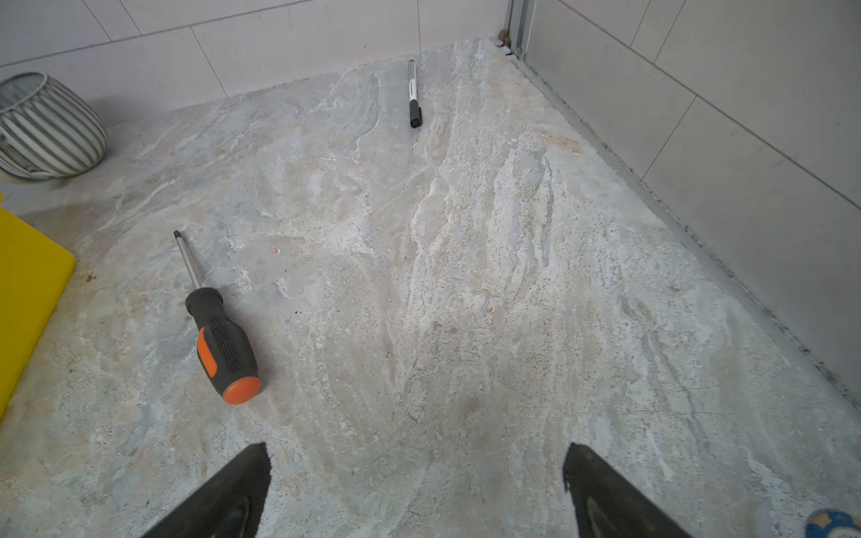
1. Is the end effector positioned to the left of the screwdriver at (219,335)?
No
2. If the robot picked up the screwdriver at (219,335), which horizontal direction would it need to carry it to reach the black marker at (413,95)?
Right
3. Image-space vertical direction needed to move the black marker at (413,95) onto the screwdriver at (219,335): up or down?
Down
